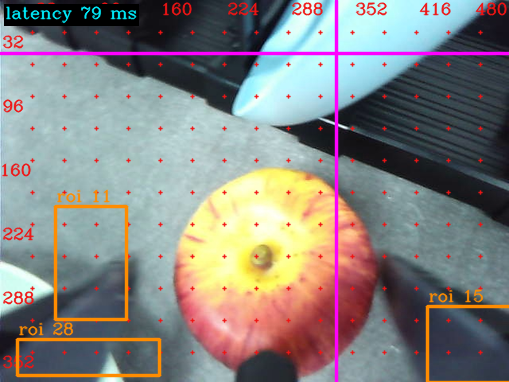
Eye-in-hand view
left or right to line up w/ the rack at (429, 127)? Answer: right
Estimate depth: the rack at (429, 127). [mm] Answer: 182 millimeters
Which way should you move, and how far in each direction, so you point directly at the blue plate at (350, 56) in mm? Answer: right: 19 millimeters and up: 71 millimeters
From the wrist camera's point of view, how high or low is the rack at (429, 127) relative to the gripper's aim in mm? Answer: up: 36 millimeters
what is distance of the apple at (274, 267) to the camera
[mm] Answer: 109 millimeters
